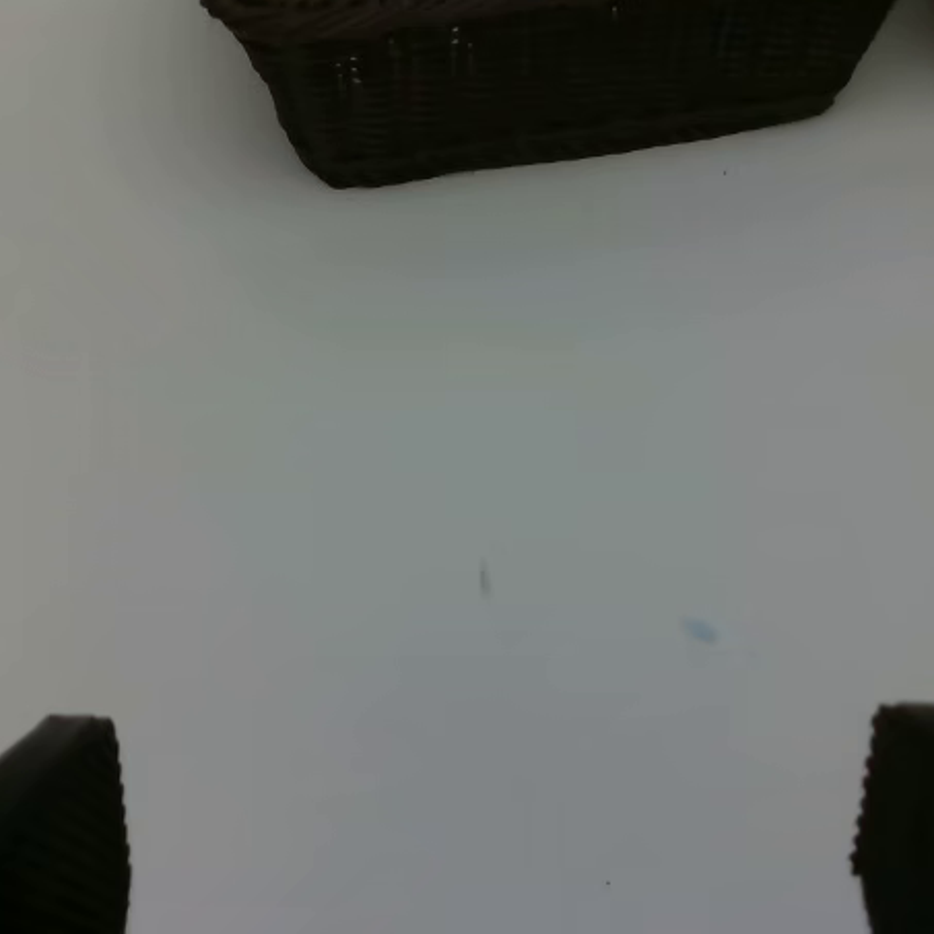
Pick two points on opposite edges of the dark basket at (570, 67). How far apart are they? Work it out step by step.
Real span ~ 25.9 cm
Edges: (254, 67), (856, 67)
Span in the image = 856 - 254 = 602 px
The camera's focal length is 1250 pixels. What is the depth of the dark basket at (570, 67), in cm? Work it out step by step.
Distance from the camera = focal length * real span / span in the image = 1250 * 25.9 / 602 = 53.8 cm
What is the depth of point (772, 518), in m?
0.46
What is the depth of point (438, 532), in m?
0.45
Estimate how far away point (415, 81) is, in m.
0.51
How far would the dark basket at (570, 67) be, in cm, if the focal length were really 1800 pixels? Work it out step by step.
Distance from the camera = focal length * real span / span in the image = 1800 * 25.9 / 602 = 77.4 cm
